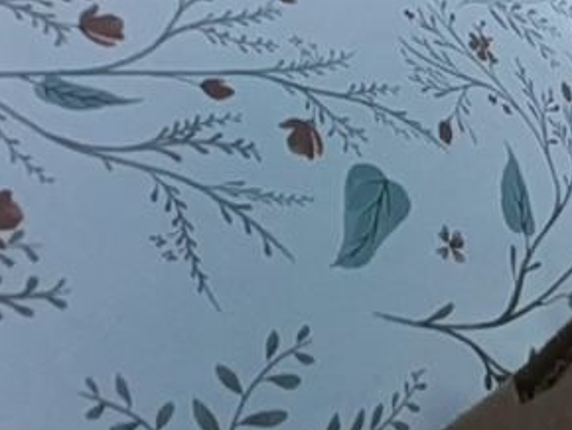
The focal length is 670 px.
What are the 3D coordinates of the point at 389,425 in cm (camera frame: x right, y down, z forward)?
(2.2, 4.7, 14.3)

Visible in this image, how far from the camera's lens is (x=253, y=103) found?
16.2 centimetres

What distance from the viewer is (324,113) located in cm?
17.3

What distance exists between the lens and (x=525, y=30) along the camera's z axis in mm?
249

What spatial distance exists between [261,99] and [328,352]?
63 millimetres

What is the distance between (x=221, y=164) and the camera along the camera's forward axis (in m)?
0.150

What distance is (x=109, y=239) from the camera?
129mm

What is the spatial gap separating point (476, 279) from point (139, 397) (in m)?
0.098

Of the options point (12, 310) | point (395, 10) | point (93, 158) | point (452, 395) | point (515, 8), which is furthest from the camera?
point (515, 8)

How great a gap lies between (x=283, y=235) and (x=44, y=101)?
60mm

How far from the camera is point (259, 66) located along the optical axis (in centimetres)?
16.8

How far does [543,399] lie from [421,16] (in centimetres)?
15.4

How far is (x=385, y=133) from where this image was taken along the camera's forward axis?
0.181 meters

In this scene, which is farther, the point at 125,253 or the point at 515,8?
the point at 515,8

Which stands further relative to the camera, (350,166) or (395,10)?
(395,10)

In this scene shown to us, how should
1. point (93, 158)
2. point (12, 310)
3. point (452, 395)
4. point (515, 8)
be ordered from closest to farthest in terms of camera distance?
point (12, 310)
point (93, 158)
point (452, 395)
point (515, 8)

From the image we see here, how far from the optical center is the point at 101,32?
0.486 feet

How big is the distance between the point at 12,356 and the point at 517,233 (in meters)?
0.145

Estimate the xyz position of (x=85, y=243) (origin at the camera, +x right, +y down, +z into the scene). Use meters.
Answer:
(-0.039, 0.005, 0.126)

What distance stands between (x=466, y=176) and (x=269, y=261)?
7.6cm

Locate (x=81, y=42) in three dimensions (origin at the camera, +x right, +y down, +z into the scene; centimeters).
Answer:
(-4.6, -3.8, 14.4)

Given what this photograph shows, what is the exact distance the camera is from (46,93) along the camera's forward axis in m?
0.135
